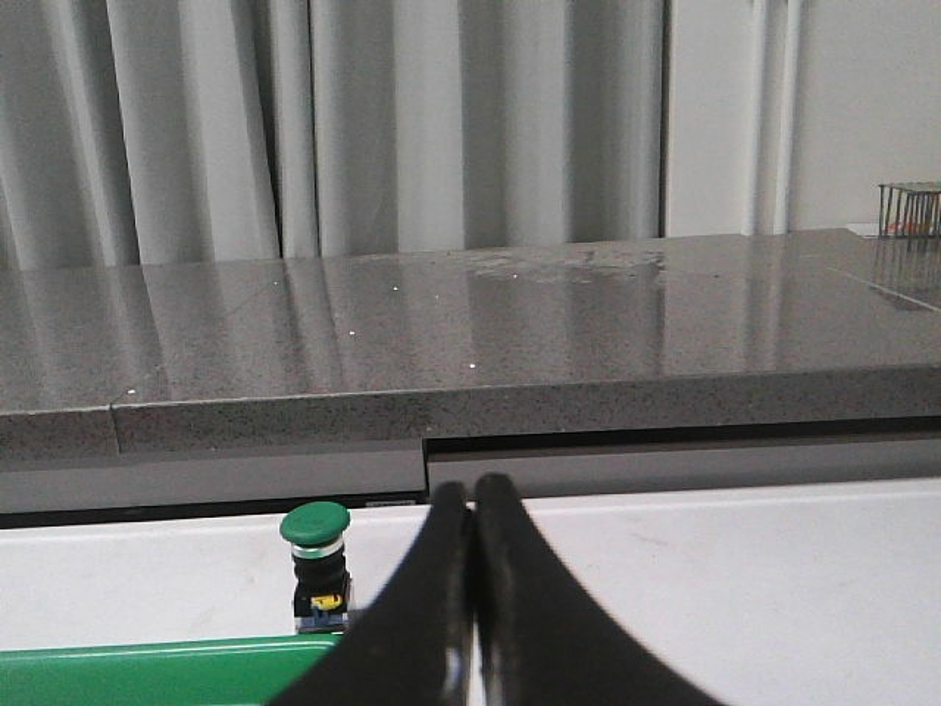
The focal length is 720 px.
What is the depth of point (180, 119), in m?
1.099
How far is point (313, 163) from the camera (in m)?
1.095
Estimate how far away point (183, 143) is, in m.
1.109
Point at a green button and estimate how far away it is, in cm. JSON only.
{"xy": [315, 522], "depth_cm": 40.2}
